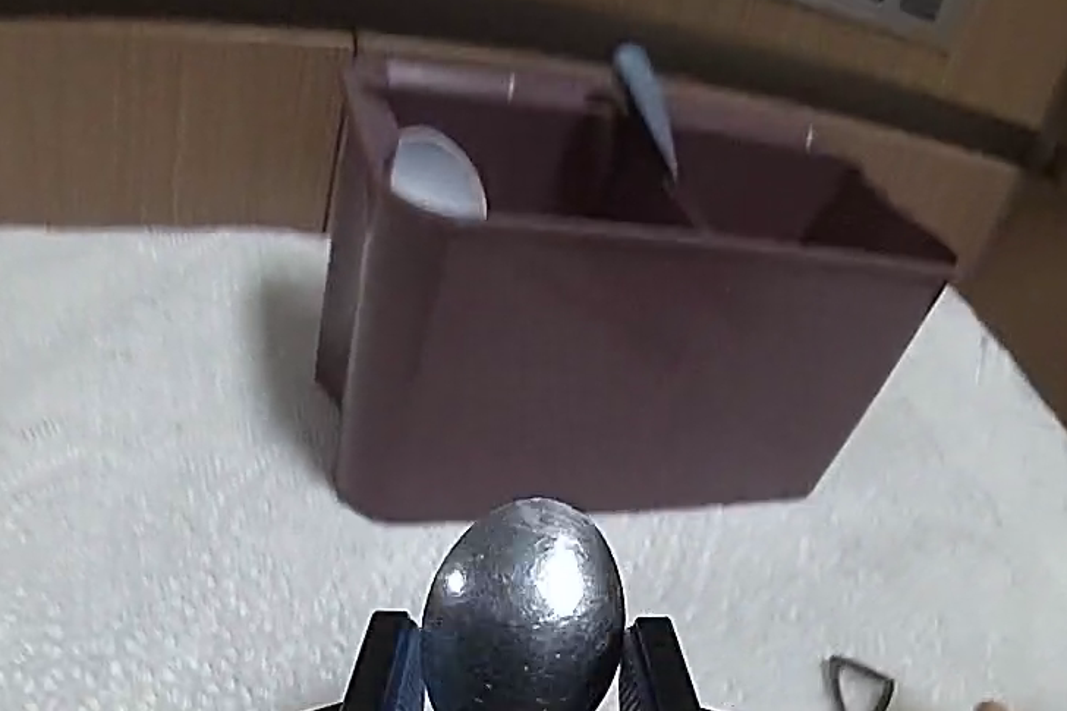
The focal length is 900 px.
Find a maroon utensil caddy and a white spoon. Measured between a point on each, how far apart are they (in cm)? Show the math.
Maroon utensil caddy: pixel (603, 352), depth ≈ 23.3 cm
White spoon: pixel (441, 172), depth ≈ 25.2 cm
Gap in the image plane ≈ 6.9 cm
Depth gap = 25.2 - 23.3 = 1.9 cm
Total distance = √(gap in the image plane² + depth gap²) = √(6.9² + 1.9²) = 7.2 cm
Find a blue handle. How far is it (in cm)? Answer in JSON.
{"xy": [647, 103], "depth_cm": 26.4}
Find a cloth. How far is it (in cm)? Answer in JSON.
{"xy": [2, 513], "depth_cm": 21.8}
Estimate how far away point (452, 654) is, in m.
0.126
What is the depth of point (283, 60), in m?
0.313
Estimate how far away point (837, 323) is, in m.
0.254
